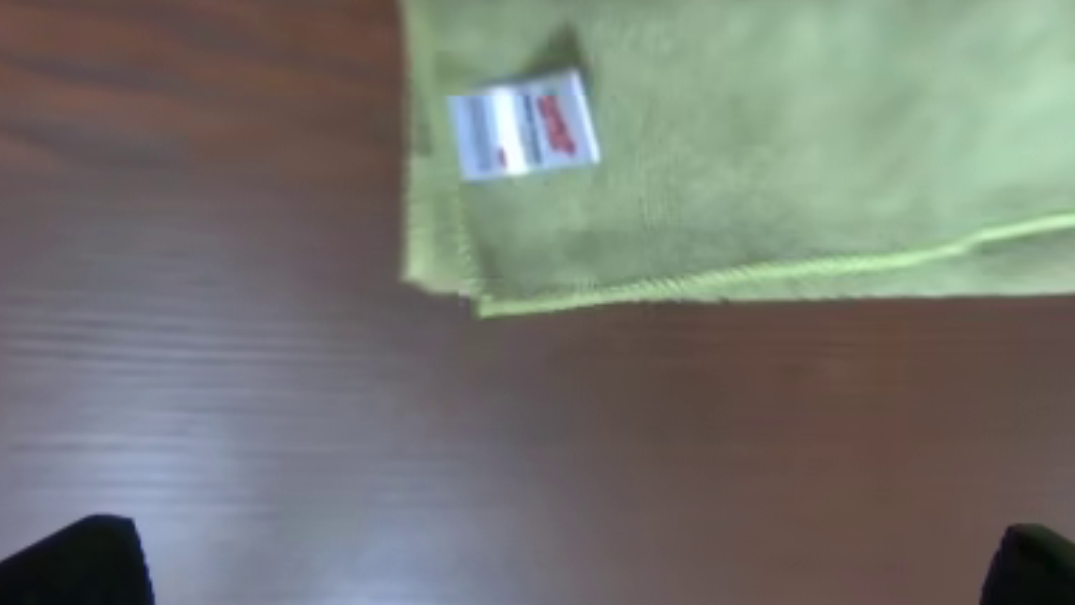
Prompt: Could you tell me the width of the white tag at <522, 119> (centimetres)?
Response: 2.2 centimetres

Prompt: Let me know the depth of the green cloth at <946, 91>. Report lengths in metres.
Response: 0.256 metres

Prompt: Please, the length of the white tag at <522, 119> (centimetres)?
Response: 3.3 centimetres

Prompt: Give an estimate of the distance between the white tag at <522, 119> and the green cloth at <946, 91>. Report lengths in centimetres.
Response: 12.3 centimetres

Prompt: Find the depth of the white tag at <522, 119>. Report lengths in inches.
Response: 8.7 inches

